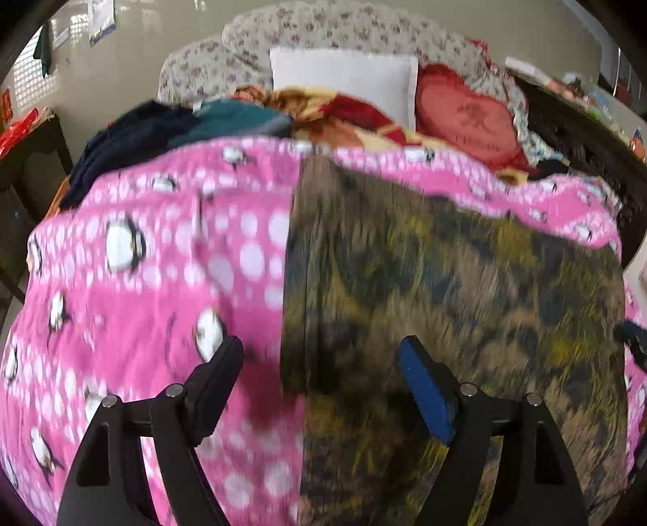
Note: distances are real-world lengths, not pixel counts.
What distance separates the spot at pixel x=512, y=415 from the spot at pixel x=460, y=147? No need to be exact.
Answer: 69 cm
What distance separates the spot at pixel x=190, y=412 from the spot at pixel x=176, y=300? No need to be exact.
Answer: 10 cm
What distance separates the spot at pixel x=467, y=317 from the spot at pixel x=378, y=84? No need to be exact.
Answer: 61 cm
